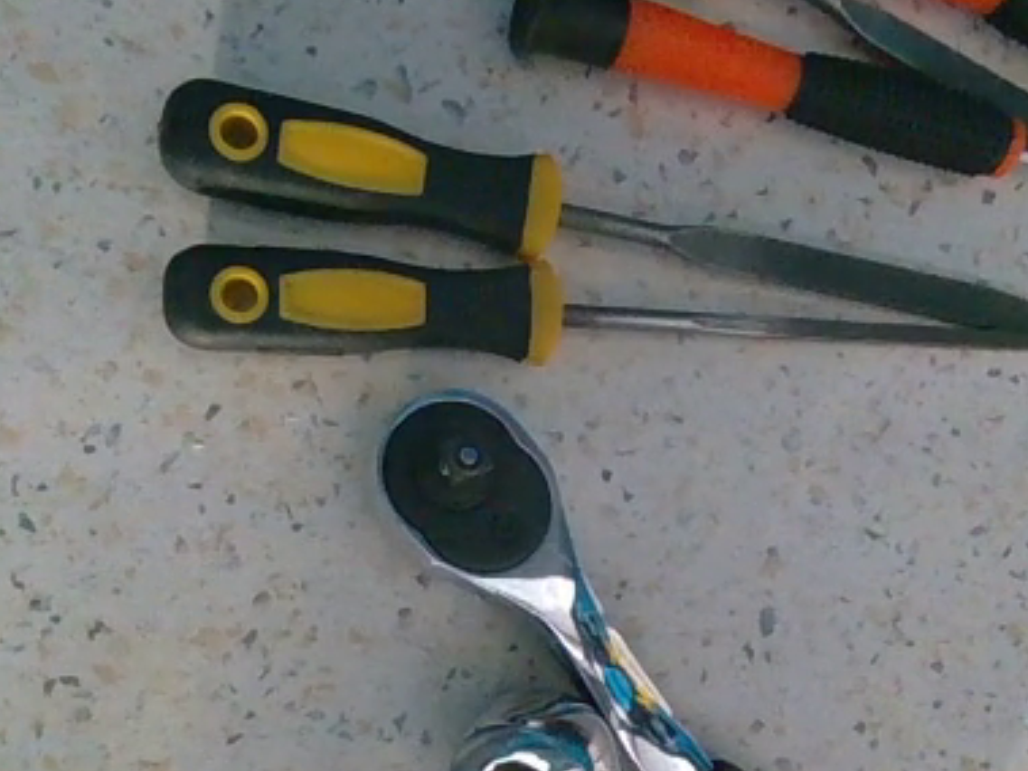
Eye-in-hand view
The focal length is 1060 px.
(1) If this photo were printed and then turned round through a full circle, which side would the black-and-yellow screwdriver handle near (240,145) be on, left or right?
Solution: left
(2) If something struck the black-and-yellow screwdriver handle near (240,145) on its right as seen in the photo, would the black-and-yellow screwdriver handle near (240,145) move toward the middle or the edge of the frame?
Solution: the edge
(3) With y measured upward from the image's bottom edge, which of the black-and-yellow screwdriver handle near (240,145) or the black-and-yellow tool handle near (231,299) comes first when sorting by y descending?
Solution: the black-and-yellow screwdriver handle
